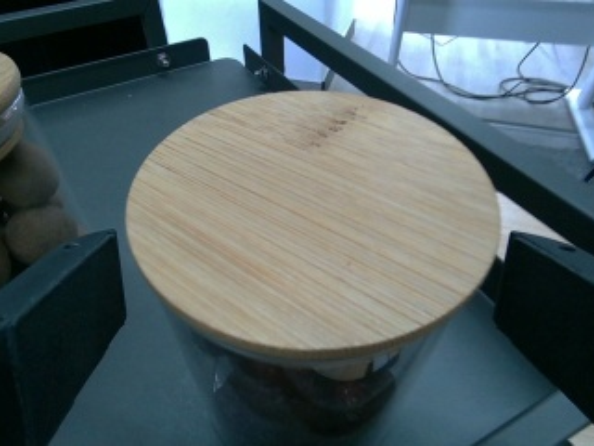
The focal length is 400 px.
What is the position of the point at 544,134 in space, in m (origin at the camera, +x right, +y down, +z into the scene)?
(0.946, -0.338, 1.600)

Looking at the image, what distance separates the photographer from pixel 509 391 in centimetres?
13.0

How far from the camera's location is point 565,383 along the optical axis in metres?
0.078

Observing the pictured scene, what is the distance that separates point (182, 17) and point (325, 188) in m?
1.935

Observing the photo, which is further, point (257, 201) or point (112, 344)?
point (112, 344)

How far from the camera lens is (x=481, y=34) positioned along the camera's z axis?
162.4 centimetres

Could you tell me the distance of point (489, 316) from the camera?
0.481ft

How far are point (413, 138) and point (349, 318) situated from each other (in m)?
0.043

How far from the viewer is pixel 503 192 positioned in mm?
128

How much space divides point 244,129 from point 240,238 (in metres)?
0.030

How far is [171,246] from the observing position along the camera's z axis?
6.1 centimetres

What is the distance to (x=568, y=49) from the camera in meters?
1.934

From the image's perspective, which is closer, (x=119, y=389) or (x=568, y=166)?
(x=119, y=389)

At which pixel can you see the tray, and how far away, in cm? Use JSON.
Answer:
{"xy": [121, 119], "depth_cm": 23.9}

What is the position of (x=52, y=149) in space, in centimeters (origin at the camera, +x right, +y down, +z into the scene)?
(-13.8, -4.2, 22.0)

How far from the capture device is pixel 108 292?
81 mm

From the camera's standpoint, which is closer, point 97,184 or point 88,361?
point 88,361

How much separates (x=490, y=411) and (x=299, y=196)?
102mm
